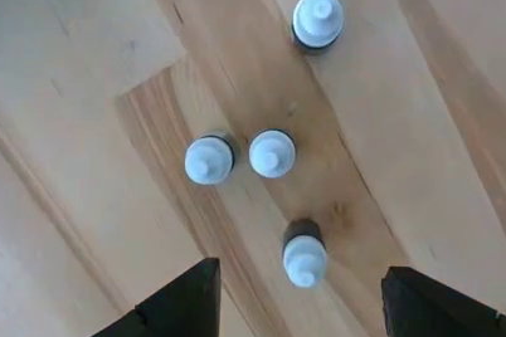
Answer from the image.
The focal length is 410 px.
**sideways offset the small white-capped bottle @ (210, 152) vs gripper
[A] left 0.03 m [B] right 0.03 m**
A

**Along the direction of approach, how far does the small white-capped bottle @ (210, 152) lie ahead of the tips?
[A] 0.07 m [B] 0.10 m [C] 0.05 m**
C

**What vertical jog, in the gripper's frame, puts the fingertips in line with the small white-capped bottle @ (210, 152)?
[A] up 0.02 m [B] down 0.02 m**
A

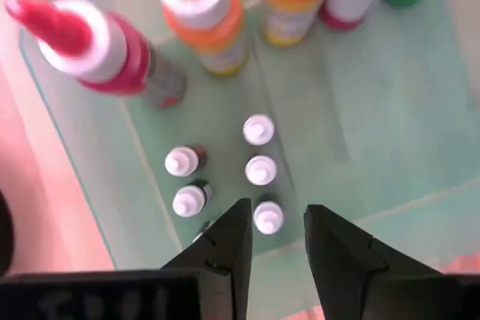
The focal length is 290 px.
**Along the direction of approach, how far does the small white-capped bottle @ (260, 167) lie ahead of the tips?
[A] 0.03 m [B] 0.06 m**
B

